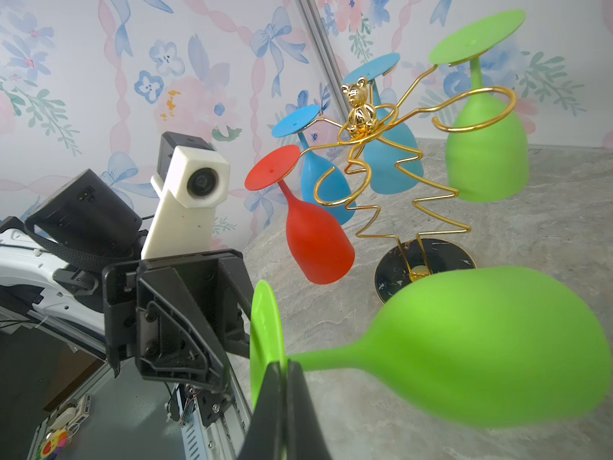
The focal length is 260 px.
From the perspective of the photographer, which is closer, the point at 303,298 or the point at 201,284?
the point at 201,284

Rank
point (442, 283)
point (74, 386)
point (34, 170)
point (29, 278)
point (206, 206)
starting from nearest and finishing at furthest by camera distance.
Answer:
point (442, 283) < point (206, 206) < point (29, 278) < point (34, 170) < point (74, 386)

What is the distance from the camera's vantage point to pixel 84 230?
0.185 meters

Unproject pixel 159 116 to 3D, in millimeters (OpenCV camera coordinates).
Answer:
(-356, -256, 592)

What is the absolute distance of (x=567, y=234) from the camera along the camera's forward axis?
415 mm

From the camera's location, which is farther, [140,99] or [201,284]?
[140,99]

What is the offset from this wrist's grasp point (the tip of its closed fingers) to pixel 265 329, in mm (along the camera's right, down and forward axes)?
(-8, -11, 14)

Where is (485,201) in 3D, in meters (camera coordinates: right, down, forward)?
(0.216, -0.032, 0.335)

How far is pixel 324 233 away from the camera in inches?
13.02

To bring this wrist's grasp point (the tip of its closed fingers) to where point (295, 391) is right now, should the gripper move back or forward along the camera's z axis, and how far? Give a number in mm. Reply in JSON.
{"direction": "back", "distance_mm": 18}

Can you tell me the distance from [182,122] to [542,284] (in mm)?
707

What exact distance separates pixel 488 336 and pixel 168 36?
74.1 cm

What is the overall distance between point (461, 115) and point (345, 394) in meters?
0.386

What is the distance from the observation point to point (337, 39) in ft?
2.444

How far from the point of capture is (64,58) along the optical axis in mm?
467

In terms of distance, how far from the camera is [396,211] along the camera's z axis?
599 mm

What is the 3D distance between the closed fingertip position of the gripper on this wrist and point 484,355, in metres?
0.093

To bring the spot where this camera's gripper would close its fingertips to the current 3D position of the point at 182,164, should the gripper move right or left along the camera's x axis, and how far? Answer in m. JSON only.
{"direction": "left", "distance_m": 0.064}

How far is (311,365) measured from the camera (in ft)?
0.403

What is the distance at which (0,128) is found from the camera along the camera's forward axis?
1.468ft

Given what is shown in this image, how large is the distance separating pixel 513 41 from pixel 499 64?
3.9 centimetres

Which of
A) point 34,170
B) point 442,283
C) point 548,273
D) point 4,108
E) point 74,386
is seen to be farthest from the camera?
point 74,386

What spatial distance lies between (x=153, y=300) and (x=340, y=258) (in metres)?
0.243

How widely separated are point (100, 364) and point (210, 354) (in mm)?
935

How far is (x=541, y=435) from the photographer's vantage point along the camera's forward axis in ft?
0.968

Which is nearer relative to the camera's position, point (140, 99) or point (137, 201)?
point (140, 99)

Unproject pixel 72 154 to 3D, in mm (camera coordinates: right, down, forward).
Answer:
(-513, -155, 520)
